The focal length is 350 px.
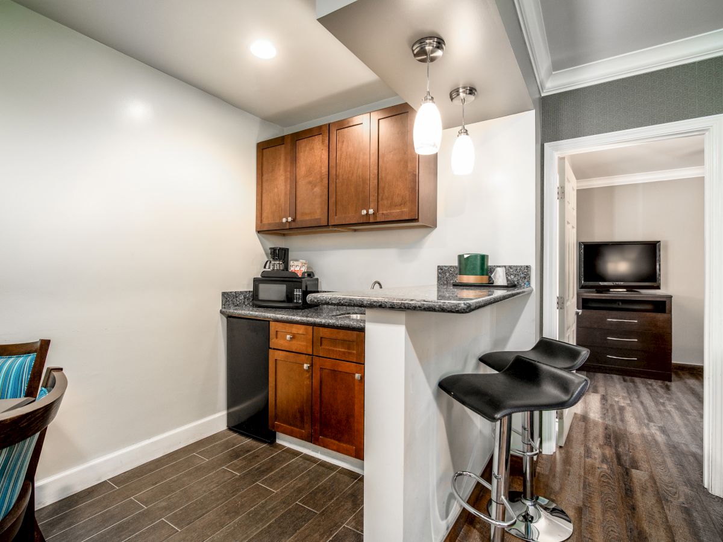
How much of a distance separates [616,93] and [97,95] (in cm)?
311

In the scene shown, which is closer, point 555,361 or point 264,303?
point 555,361

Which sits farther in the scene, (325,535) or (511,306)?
(511,306)

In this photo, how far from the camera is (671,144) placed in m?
3.45

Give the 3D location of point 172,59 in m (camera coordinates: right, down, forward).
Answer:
(-1.18, -1.32, 2.17)

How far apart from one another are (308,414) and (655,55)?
9.71ft

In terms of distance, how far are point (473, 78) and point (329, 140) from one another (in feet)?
3.88

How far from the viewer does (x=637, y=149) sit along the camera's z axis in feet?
11.7

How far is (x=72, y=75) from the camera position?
75.4 inches

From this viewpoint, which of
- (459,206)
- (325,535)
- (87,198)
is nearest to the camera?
(325,535)

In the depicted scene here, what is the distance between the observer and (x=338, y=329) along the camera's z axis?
2051 millimetres

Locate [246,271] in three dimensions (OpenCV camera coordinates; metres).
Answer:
(-0.97, 0.00, 2.92)

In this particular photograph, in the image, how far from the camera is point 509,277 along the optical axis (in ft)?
7.38

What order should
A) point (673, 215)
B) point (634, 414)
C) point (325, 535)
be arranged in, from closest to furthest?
point (325, 535) → point (634, 414) → point (673, 215)

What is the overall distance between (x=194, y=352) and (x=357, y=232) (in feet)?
5.06

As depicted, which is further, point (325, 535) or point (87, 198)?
point (87, 198)

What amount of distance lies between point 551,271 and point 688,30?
146 cm

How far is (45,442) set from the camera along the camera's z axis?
180cm

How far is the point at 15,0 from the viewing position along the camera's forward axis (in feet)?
5.62

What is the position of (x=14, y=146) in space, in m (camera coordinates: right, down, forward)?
(-1.72, -0.62, 1.72)

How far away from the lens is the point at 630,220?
4.64 m

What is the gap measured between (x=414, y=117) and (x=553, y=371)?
177 cm

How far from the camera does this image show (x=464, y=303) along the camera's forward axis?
99cm
